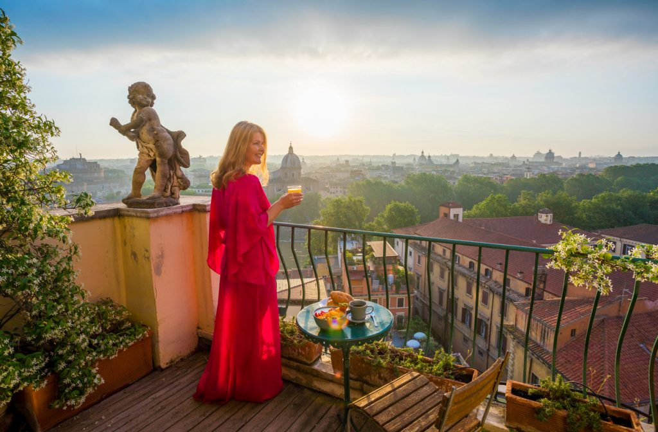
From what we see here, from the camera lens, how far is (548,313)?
18.2 m

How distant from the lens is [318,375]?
2.92 metres

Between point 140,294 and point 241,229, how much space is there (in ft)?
4.77

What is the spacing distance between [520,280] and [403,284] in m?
9.66

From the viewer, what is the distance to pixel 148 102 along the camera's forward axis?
10.0 ft

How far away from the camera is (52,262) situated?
2.67m

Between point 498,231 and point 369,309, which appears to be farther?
point 498,231

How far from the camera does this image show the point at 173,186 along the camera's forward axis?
10.6ft

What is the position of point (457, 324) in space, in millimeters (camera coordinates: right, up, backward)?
(9917, -8383, -28422)

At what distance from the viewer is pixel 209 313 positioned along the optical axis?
11.4 ft

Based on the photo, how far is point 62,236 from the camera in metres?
2.22

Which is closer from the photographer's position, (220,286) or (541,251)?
(541,251)

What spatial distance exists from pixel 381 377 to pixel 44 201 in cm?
251

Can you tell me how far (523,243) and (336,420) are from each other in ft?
110

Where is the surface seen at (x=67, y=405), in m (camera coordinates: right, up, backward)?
(-1.81, -1.31, -2.55)

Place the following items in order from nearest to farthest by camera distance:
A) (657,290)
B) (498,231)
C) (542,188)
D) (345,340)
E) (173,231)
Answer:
1. (345,340)
2. (173,231)
3. (657,290)
4. (498,231)
5. (542,188)

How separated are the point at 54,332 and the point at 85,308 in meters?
0.24

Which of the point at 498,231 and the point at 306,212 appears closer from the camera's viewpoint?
the point at 498,231

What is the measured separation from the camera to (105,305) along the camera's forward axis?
3.06 m

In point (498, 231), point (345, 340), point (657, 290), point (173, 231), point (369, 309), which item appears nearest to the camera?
point (345, 340)

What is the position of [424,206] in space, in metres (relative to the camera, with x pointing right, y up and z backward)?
(18.04, 1.76, -69.81)

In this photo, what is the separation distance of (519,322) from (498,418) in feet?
69.0

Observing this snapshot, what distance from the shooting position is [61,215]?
258cm
